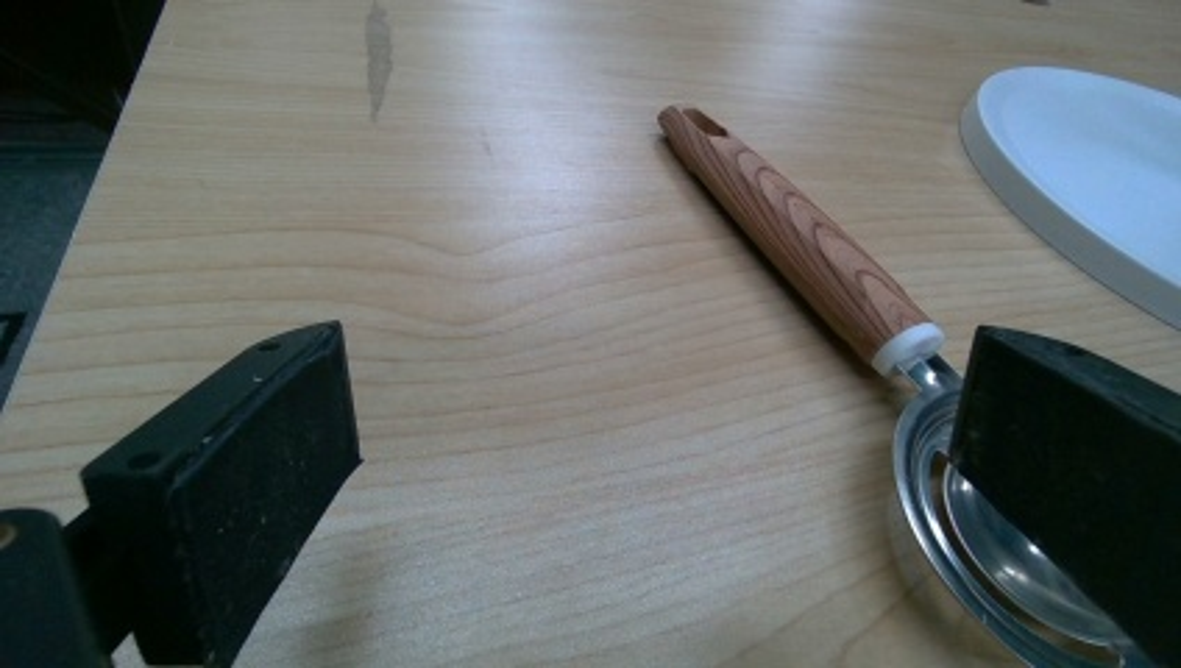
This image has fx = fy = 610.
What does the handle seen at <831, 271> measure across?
Looks like 2.0 cm.
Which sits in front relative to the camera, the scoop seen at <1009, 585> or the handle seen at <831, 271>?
It's the scoop.
